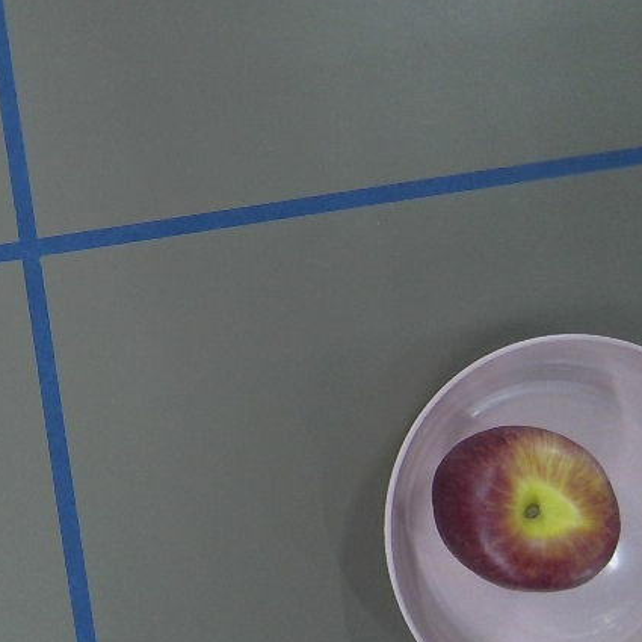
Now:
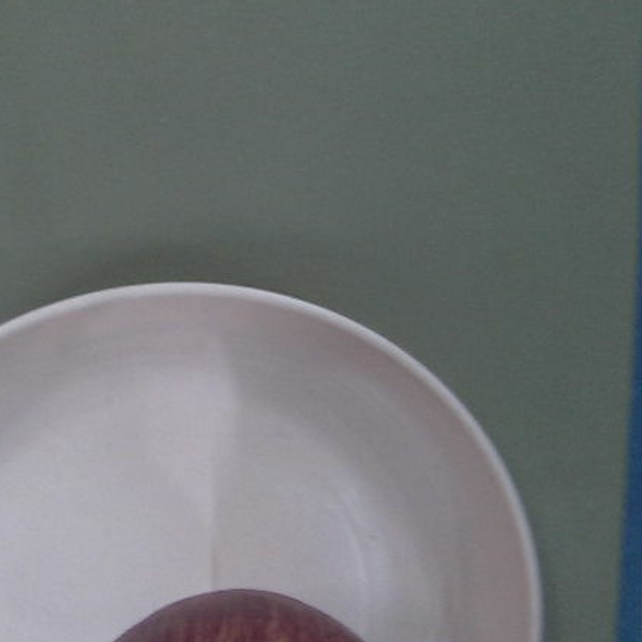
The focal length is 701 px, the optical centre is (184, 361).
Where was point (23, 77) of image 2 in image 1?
[436, 248]
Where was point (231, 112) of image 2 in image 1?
[540, 251]
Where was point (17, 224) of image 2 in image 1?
[442, 318]
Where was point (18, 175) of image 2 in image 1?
[440, 295]
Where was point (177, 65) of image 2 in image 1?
[510, 232]
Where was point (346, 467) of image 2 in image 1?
[636, 423]
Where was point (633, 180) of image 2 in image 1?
out of view
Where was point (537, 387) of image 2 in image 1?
out of view
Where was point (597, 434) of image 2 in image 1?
out of view
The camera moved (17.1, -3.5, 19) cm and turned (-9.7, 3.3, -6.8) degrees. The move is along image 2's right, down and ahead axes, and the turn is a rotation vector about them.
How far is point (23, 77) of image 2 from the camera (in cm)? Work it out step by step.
In image 1: (436, 248)
Lens distortion: small
Without the rotation = (436, 248) rotated by (9.7, -3.3, 6.8) degrees = (419, 155)
Parallax in x = 419 - 23 = 396 px
Pixels from centre = 419 - 184 = 235 px
Depth = (focal length · move right - pixels from centre · move ahead) / parallax = (701 · 17.1 - 235 · 19) / 396 = (11987.1 - 4465) / 396 = 7522.1 / 396 = 19.0 cm
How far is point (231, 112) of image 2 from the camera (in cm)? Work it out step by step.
In image 1: (540, 251)
Lens distortion: small
Without the rotation = (540, 251) rotated by (9.7, -3.3, 6.8) degrees = (520, 172)
Parallax in x = 520 - 231 = 289 px
Pixels from centre = 520 - 184 = 336 px
Depth = (focal length · move right - pixels from centre · move ahead) / parallax = (701 · 17.1 - 336 · 19) / 289 = (11987.1 - 6384) / 289 = 5603.1 / 289 = 19.4 cm
